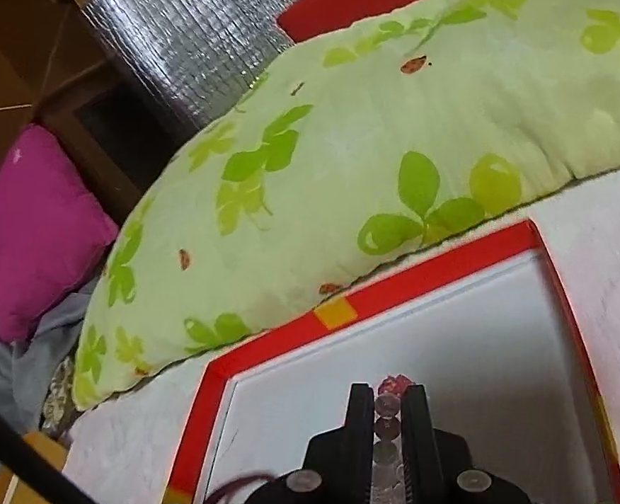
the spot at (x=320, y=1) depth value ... 0.700 meters
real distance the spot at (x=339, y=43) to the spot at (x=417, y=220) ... 0.314 meters
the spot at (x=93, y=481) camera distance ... 0.409 meters
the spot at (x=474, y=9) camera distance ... 0.286 meters
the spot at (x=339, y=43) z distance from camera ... 0.489 meters
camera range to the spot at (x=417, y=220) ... 0.284 meters
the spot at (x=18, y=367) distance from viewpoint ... 0.664 meters
